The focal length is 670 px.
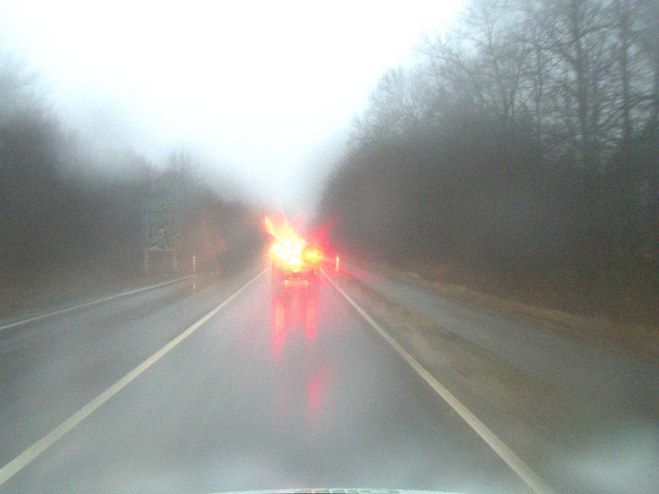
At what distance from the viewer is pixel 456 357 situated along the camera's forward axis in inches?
374

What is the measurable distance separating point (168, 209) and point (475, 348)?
33115 millimetres

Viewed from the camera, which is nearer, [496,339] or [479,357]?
[479,357]

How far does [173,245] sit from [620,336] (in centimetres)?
3240

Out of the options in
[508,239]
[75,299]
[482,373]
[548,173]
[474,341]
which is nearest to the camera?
[482,373]

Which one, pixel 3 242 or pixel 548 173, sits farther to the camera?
pixel 3 242

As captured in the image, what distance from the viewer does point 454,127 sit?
36.3 metres

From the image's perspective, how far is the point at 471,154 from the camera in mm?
36211

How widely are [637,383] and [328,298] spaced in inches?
612

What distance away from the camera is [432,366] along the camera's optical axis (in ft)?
27.0

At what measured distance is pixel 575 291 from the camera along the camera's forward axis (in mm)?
21650

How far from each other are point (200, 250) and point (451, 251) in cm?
1487

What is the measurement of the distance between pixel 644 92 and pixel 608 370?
14.7 metres

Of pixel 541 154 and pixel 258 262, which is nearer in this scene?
pixel 258 262

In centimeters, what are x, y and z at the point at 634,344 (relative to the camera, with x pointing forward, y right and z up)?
(1055, 478, -145)

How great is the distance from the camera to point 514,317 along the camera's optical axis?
49.3 ft

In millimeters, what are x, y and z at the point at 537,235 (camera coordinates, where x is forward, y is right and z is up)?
(24555, 7598, 405)

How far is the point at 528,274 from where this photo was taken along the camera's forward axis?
26.0 m

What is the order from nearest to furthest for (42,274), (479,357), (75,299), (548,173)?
(479,357) < (75,299) < (548,173) < (42,274)

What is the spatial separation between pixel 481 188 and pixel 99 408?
3070 cm

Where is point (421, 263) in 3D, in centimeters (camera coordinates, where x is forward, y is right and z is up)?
(5222, 719, -121)

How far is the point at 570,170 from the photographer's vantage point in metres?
24.8

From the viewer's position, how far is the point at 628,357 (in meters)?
10.0
